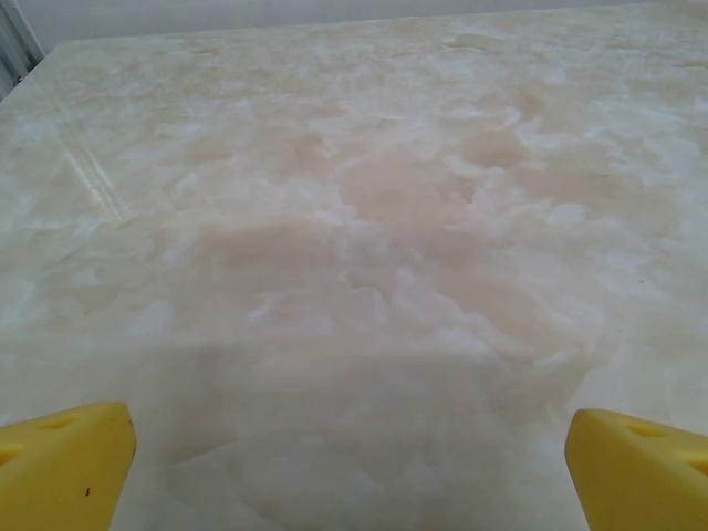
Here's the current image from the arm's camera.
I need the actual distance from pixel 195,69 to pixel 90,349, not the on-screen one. 25.3 centimetres
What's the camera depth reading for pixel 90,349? 18.4 centimetres
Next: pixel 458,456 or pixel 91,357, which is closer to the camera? Pixel 458,456
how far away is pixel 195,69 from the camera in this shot 34.6 centimetres
